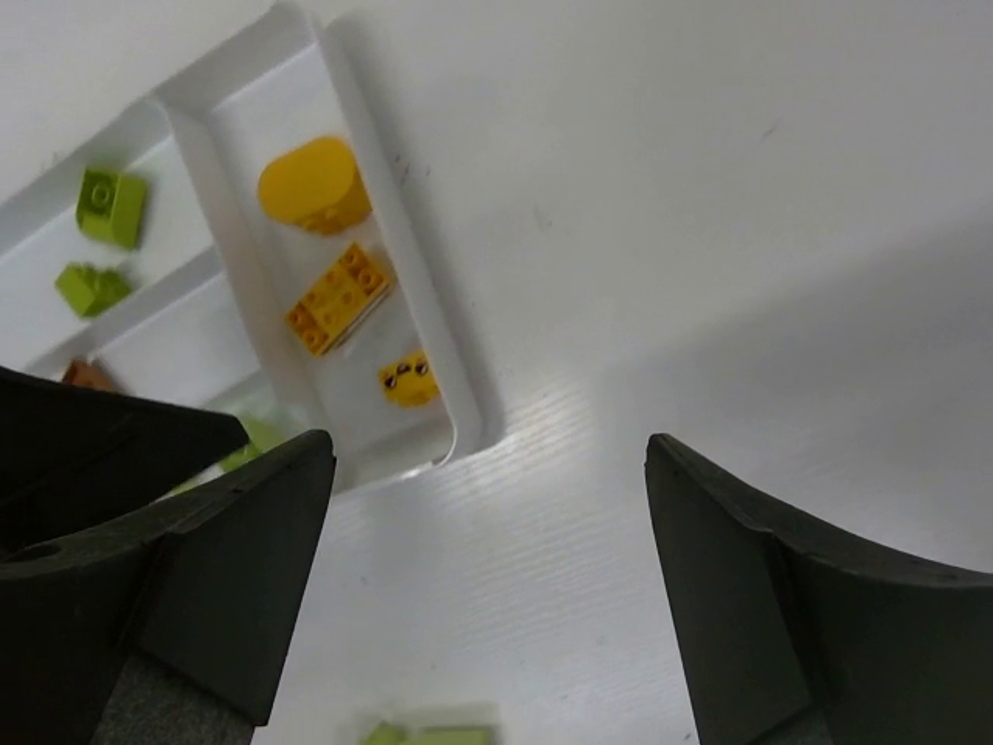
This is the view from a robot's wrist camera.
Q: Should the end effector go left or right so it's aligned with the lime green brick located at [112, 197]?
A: Left for the lime green brick located at [112, 197].
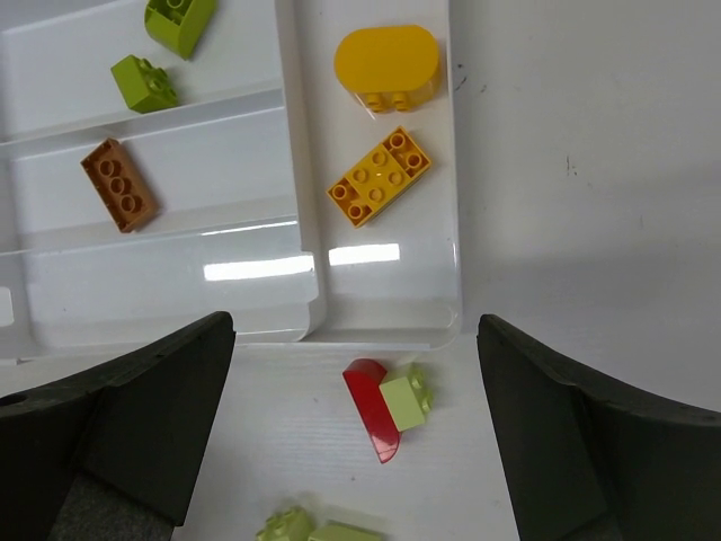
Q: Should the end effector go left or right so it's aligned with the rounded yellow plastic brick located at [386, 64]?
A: Right for the rounded yellow plastic brick located at [386, 64].
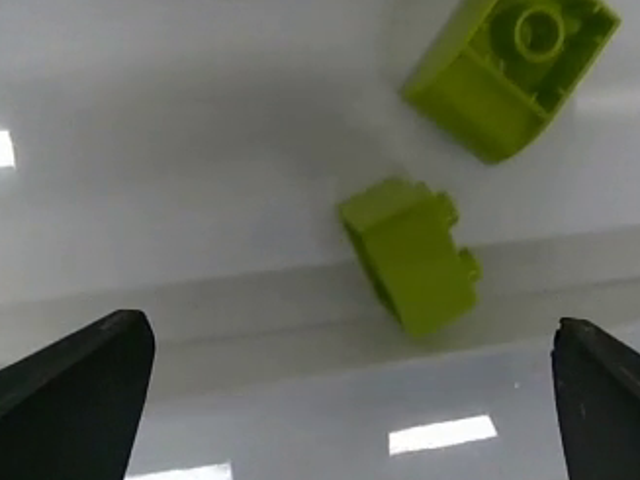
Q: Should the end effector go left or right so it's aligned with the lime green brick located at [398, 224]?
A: Right for the lime green brick located at [398, 224].
